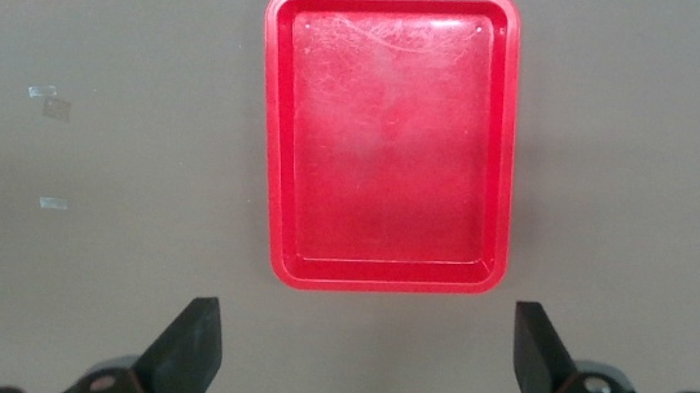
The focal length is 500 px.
In end-effector coordinates, the vertical delta from the gripper's pointing axis to the red tray at [392, 88] is 0.059 m up.
Measured along the approach axis, the fingertips are short of the red tray at [392, 88] by 0.403 m.
